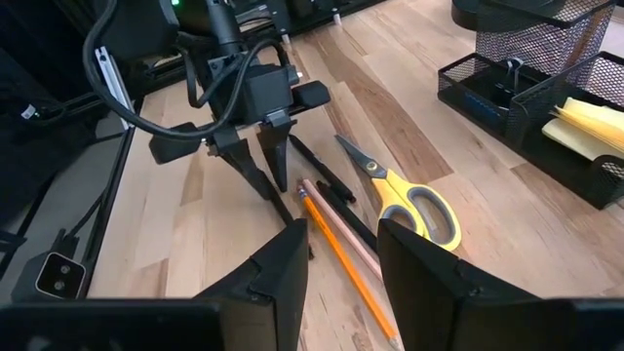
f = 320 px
Prompt: Give the straight-line distance between the yellow-handled scissors seen at (412, 203) and the tool tip. Measure in m. Roughly is fine. Reply in plain English.
Response: About 0.19 meters straight-line.

Prompt: How far must you still advance to be level with the orange pencil seen at (388, 331) in m? Roughly is fine. Reply in plain English.
Response: Roughly 0.08 meters ahead of the tips.

Prompt: Tell me whether the orange pencil seen at (388, 331) is left or right of the end effector. Reply in plain English.
Response: Right, as far as I can tell.

Prompt: wrist camera: gripper needs up or down to point at the orange pencil seen at (388, 331)? Reply in plain English.
Response: Down, in its own frame.

